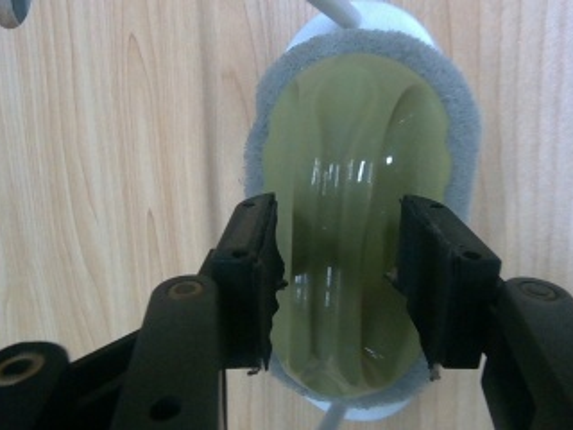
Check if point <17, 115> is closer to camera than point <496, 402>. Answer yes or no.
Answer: No
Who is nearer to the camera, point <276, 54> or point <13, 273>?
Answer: Point <276, 54>
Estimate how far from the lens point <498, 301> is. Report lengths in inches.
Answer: 2.8 inches
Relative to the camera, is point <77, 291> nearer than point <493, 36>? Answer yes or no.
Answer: No
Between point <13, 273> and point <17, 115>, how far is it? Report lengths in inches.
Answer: 4.8 inches
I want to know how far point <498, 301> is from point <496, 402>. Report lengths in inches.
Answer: 0.7 inches
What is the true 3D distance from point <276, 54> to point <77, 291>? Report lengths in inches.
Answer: 8.4 inches
